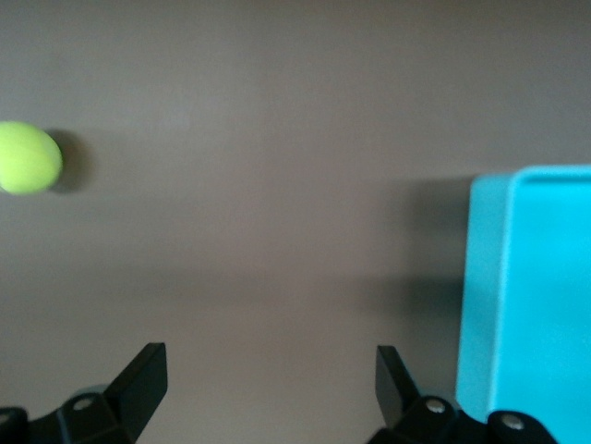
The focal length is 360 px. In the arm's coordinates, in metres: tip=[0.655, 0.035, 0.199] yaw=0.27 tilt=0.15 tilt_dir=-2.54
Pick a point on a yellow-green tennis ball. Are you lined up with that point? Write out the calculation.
Yellow-green tennis ball: at (30, 153)
Spot straight below the gripper: (314, 248)
Offset right in the picture ≈ -0.245 m
Offset up in the picture ≈ 0.099 m
Picture right, in the arm's axes = (cos(yaw), sin(yaw)) = (cos(0.27), sin(0.27)) = (0.964, 0.267)
Picture up, in the arm's axes = (-sin(yaw), cos(yaw)) = (-0.267, 0.964)
Move = offset right × picture right + offset up × picture up = -0.245 × (0.964, 0.267) + 0.099 × (-0.267, 0.964) = (-0.263, 0.030) m
Goal = tip + move = (0.655, 0.035) + (-0.263, 0.030) = (0.392, 0.065) m
Length of the move = √((-0.263)² + 0.030²) = 0.265 m
Lined up (within 0.02 m)? 0.265 ≥ 0.02, so no
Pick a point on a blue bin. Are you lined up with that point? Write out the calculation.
Blue bin: at (524, 363)
Spot straight below the gripper: (314, 248)
Offset right in the picture ≈ 0.212 m
Offset up in the picture ≈ -0.115 m
Picture right, in the arm's axes = (cos(yaw), sin(yaw)) = (cos(0.27), sin(0.27)) = (0.964, 0.267)
Picture up, in the arm's axes = (-sin(yaw), cos(yaw)) = (-0.267, 0.964)
Move = offset right × picture right + offset up × picture up = 0.212 × (0.964, 0.267) + (-0.115) × (-0.267, 0.964) = (0.235, -0.054) m
Goal = tip + move = (0.655, 0.035) + (0.235, -0.054) = (0.890, -0.019) m
Length of the move = √(0.235² + (-0.054)²) = 0.241 m
Lined up (within 0.02 m)? 0.241 ≥ 0.02, so no
